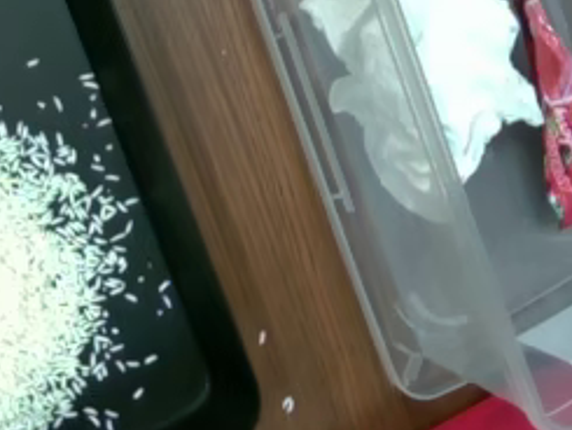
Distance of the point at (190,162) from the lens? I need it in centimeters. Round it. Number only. 36
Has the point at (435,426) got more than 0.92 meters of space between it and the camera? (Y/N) N.
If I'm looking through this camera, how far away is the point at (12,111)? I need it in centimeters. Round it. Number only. 33
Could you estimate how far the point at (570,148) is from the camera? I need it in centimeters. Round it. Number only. 43
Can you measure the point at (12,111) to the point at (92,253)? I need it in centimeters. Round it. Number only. 7
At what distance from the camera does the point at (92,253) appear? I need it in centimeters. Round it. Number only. 34
